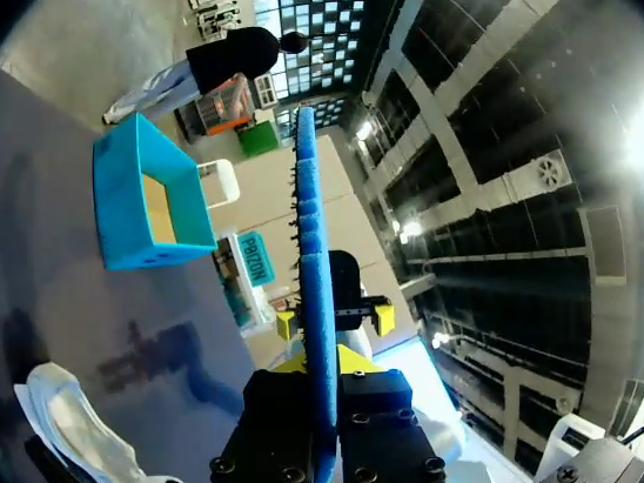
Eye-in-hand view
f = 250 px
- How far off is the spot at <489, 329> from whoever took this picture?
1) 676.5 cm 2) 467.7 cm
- 2
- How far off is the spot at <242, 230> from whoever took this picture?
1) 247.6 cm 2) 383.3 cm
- 1
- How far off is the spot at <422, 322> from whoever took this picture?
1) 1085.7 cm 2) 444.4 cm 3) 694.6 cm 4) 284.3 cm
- 3
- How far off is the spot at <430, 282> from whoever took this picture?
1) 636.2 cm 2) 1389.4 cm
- 1
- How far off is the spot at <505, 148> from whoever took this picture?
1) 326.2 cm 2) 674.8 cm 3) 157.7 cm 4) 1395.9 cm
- 1
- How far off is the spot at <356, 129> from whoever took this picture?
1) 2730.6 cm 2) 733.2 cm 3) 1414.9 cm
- 2
